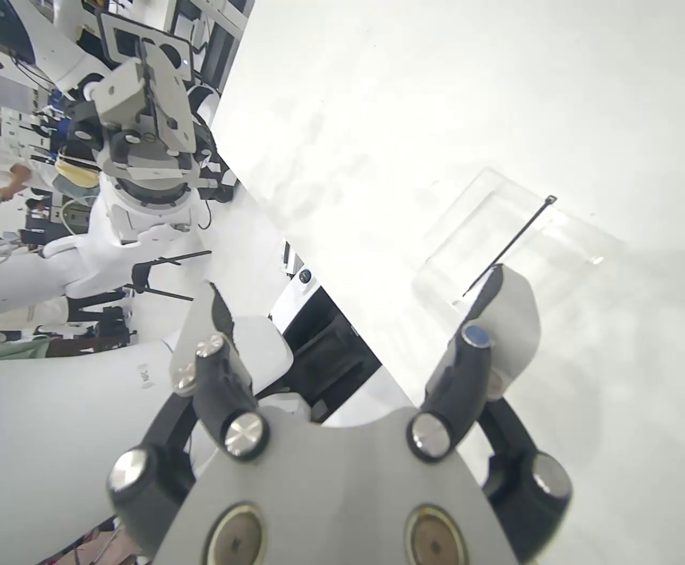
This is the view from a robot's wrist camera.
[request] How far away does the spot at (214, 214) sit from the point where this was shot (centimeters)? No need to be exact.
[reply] 206 centimeters
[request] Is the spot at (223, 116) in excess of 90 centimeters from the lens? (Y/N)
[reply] N
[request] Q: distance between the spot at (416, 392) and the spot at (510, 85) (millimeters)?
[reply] 290 millimeters
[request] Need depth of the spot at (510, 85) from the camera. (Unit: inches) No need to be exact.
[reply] 8 inches
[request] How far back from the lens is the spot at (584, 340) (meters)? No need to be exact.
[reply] 0.17 meters
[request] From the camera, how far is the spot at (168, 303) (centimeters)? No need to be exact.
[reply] 277 centimeters
